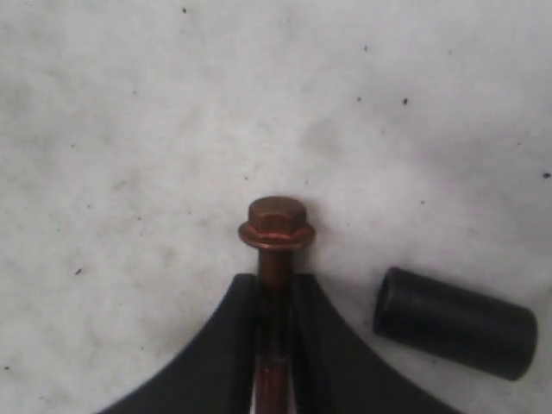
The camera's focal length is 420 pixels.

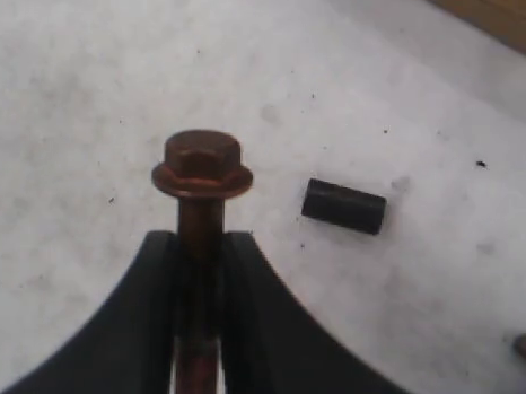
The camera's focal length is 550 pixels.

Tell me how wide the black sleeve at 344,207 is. That'd be about 0.018 meters.
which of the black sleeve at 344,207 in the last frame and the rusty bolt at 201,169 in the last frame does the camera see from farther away It would be the black sleeve.
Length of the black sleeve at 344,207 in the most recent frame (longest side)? Around 0.033 meters, longest side.
